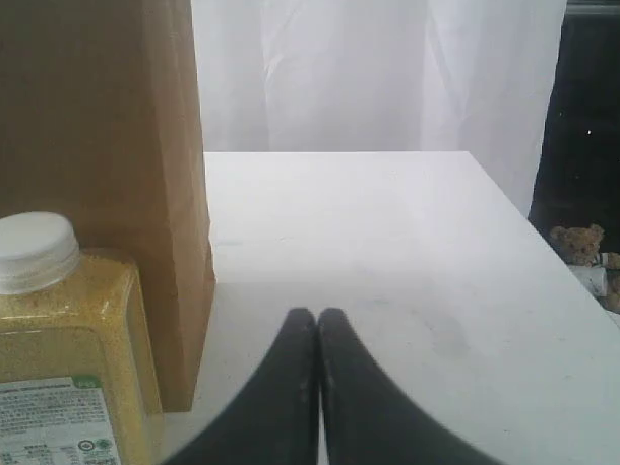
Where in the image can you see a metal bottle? I don't see the metal bottle anywhere in the frame.
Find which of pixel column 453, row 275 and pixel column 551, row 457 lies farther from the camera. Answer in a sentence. As for pixel column 453, row 275 and pixel column 551, row 457, the farther away is pixel column 453, row 275.
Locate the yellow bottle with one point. column 58, row 369
